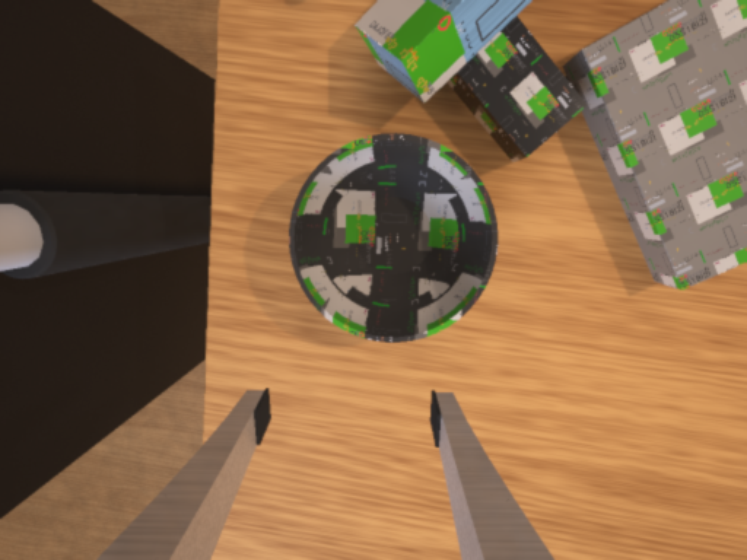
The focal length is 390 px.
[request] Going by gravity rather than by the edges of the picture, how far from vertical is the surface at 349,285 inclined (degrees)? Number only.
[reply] 42
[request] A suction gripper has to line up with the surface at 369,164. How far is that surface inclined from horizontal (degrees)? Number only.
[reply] 57
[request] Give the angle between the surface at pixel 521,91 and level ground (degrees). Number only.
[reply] 0
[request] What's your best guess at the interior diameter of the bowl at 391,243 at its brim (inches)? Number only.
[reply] 6
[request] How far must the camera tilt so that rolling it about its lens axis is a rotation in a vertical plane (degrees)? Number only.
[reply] 78
